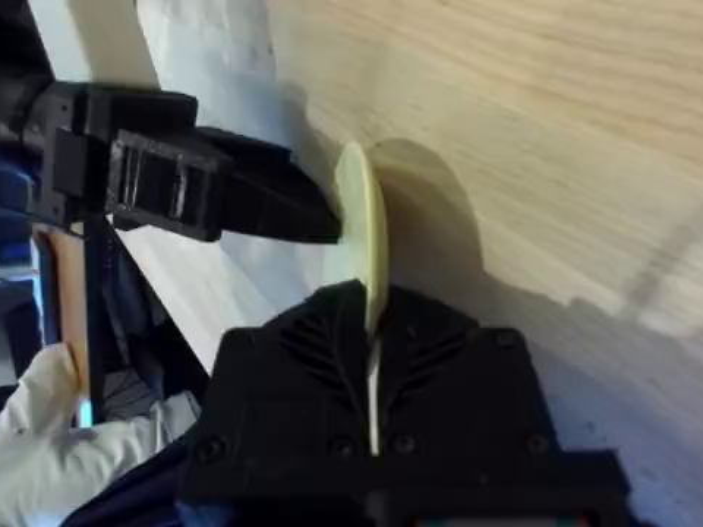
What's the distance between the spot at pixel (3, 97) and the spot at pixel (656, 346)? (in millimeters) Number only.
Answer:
292
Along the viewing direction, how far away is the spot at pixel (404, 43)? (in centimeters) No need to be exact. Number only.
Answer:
22
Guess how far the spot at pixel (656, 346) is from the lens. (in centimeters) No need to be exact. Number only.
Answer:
16
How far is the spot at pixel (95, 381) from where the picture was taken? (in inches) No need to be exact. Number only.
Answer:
54
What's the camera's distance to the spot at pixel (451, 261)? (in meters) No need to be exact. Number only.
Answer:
0.22
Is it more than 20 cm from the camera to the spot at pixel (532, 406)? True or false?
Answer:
false
